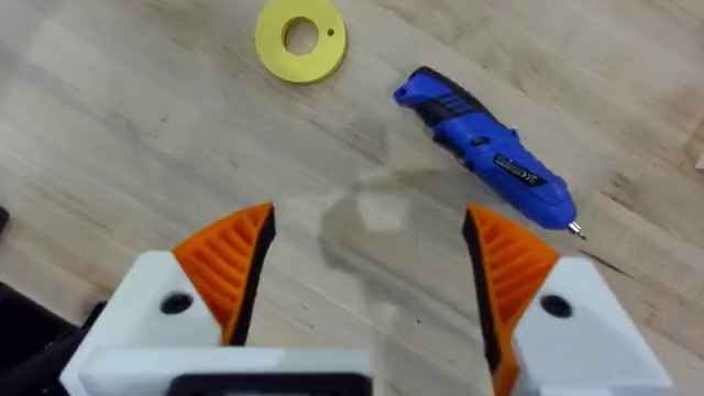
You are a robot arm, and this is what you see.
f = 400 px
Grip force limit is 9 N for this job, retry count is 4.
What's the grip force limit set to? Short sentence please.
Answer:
The grip force limit is 9 N.
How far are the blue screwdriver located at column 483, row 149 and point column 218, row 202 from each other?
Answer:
0.270 meters
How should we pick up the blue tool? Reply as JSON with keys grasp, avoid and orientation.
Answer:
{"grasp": "across the middle of the blue body", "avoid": "the metal tip", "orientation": "turn the gripper so the jaws close across the tool's narrow side"}
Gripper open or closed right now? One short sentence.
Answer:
The gripper is open.
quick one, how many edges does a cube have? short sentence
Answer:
A cube has 12 edges.
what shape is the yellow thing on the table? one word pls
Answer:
Ring
